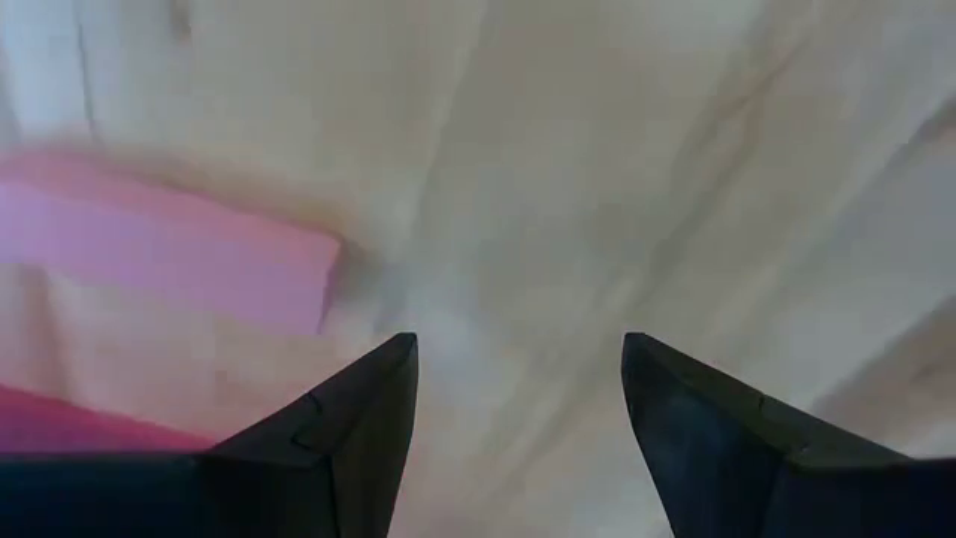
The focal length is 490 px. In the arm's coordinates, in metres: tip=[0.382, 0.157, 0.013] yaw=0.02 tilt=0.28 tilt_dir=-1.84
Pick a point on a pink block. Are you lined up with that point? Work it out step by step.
Pink block: pixel (114, 230)
Going straight down, the gripper lands at: (526, 295)
Error right in the picture ≈ -0.098 m
Error up in the picture ≈ 0.022 m
Picture right, in the arm's axes = (cos(yaw), sin(yaw)) = (cos(0.02), sin(0.02)) = (1.000, 0.020)
Picture up, in the arm's axes = (-sin(yaw), cos(yaw)) = (-0.020, 1.000)
Move = error right × picture right + error up × picture up = -0.098 × (1.000, 0.020) + 0.022 × (-0.020, 1.000) = (-0.098, 0.020) m
Target = tip + move = (0.382, 0.157) + (-0.098, 0.020) = (0.284, 0.177) m
Distance to move = √((-0.098)² + 0.020²) = 0.100 m
Lined up (within 0.02 m)? 0.100 ≥ 0.02, so no
